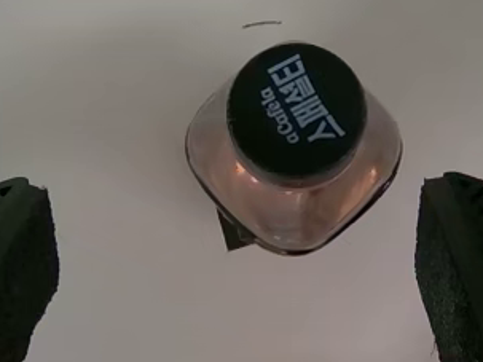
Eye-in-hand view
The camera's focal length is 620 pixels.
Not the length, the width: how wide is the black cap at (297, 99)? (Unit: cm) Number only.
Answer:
3.9
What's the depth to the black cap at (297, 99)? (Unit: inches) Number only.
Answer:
6.9
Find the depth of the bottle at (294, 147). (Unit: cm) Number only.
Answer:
17.2
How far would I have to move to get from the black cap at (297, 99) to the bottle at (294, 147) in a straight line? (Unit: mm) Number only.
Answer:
14
